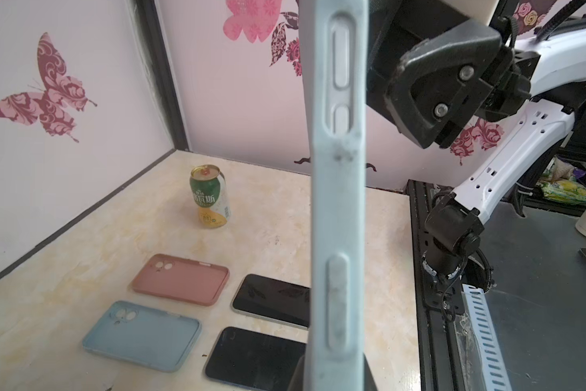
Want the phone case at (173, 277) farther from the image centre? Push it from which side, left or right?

Right

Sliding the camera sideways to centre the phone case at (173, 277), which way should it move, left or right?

Left

